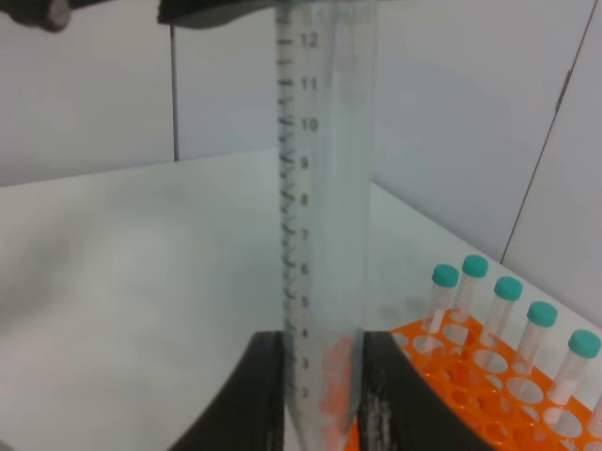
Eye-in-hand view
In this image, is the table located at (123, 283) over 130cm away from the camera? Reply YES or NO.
NO.

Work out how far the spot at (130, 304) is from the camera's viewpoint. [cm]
58.4cm.

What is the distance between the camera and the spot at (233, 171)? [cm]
88.5cm.

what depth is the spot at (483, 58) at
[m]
0.718m.

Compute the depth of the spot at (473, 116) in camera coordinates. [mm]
752mm.

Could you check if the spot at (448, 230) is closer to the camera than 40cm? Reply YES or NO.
NO.

